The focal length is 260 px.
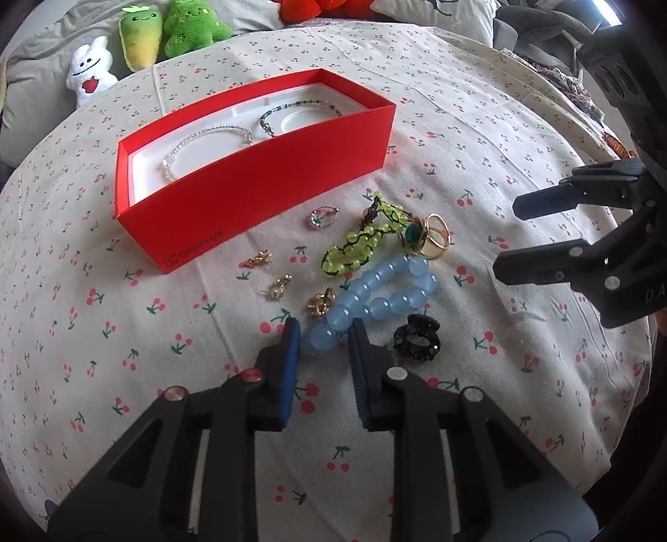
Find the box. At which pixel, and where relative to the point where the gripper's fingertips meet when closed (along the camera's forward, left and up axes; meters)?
(267, 183), offset (0.007, 0.031, 0.079)

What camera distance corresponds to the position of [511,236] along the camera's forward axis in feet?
0.48

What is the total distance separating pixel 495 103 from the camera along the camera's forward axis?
0.27m

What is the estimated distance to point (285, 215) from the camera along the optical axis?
0.536ft

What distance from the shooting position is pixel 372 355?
0.296ft

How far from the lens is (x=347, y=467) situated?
3.39 inches

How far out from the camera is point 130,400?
0.10 metres

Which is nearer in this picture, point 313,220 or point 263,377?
point 263,377

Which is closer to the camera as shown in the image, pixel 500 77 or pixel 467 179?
pixel 467 179

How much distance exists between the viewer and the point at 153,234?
0.11 meters

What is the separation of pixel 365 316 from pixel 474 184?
0.479ft

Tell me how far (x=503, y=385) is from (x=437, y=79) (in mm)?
415

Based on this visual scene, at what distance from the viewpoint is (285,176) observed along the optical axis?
0.462 feet

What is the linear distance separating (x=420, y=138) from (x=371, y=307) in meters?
0.17

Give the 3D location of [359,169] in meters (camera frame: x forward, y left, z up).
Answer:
(0.175, -0.026, 0.067)

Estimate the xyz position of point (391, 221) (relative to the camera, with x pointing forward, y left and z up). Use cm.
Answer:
(15.2, -4.2, 2.5)

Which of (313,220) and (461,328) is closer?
(461,328)

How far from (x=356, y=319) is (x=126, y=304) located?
5.35 inches
